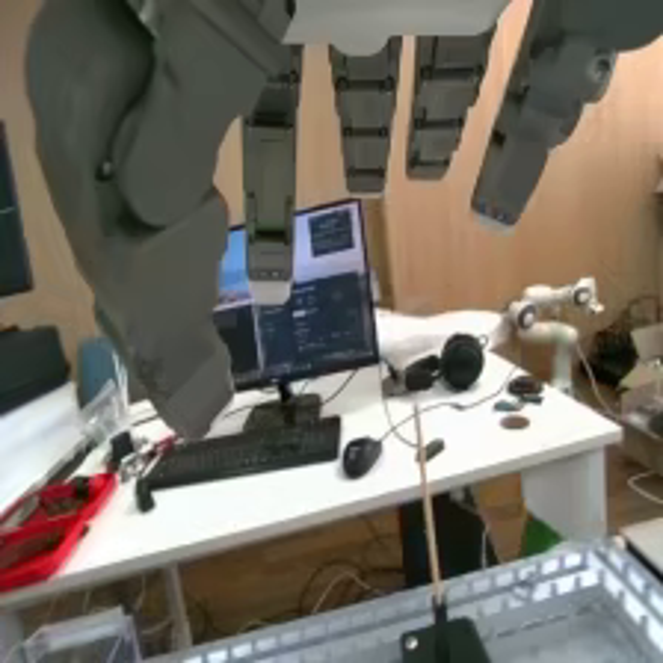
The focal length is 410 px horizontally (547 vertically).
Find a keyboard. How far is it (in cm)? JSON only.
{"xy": [270, 451], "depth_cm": 89.7}
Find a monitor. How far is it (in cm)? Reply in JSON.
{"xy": [327, 327], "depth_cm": 103.9}
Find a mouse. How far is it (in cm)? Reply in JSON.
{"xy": [359, 457], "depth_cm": 77.0}
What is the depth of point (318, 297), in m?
1.04
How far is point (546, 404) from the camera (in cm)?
86.8
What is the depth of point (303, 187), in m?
2.68
